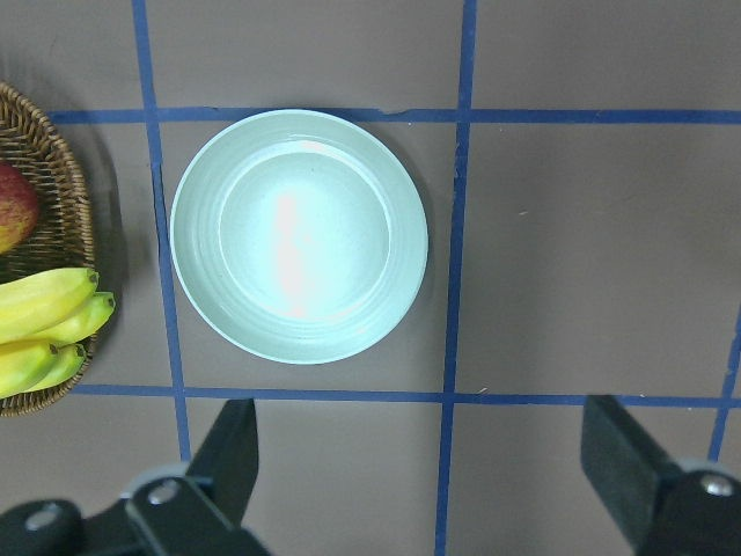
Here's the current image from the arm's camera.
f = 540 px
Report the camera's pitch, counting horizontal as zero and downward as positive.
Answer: 73°.
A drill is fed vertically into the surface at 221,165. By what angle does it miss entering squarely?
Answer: 31°.
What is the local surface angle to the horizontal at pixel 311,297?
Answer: 2°.
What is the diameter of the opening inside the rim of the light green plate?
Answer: 18.6 centimetres.
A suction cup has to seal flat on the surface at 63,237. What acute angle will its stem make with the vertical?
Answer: 25°.
